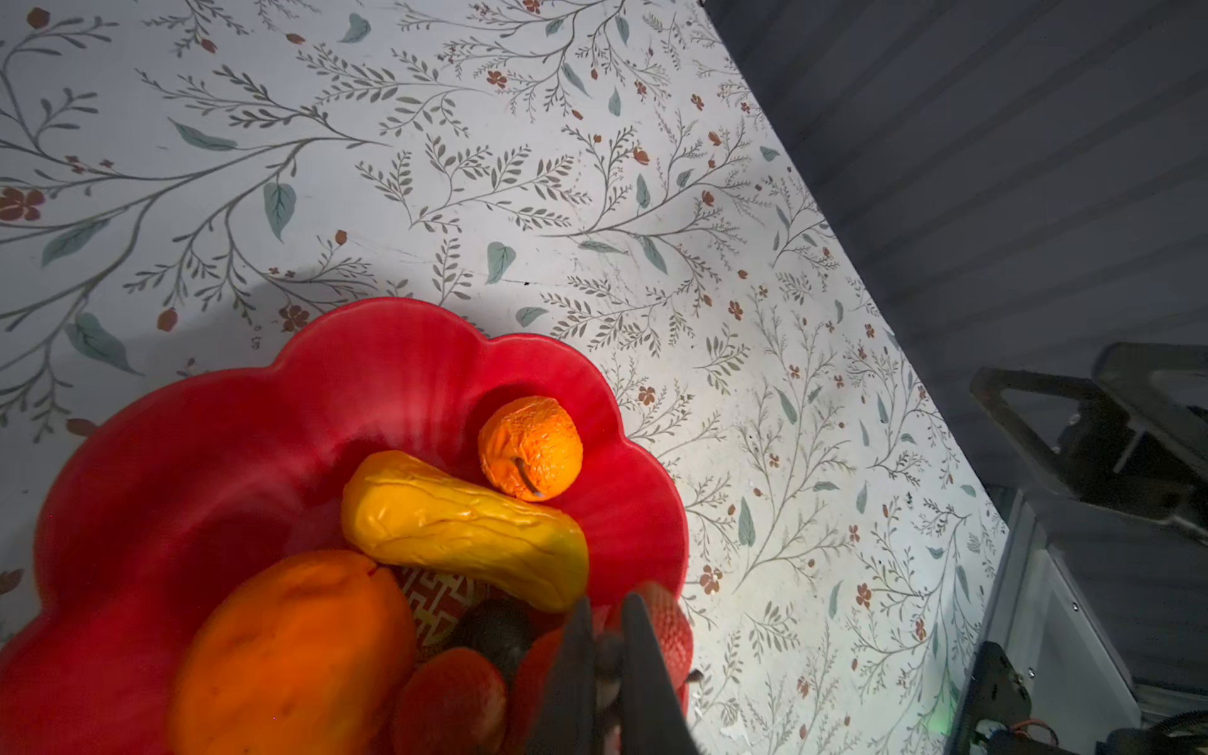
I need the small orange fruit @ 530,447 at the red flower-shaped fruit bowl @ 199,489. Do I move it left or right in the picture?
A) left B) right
A
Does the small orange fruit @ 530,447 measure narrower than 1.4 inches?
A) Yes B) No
B
